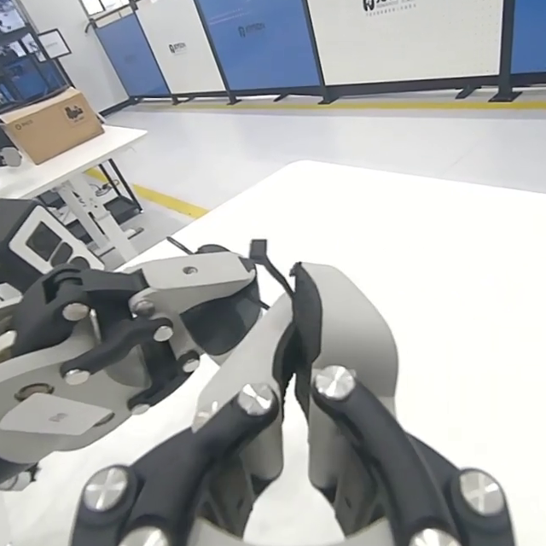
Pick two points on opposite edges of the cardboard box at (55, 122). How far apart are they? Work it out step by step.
Actual size: about 29.6 cm
Opposite edges: (14, 142), (90, 106)
Size in pixels = sqrt((90 - 14)^2 + (142 - 106)^2) = 84 px
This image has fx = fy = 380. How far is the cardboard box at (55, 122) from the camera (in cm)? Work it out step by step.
Distance = focal length * actual size / size in pixels = 380 * 29.6 / 84 = 133.9 cm
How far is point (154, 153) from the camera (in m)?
3.129
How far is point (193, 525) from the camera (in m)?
0.065
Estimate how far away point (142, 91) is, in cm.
440.9
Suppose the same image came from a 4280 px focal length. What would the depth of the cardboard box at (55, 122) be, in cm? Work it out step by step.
Distance = focal length * actual size / size in pixels = 4280 * 29.6 / 84 = 1508.2 cm
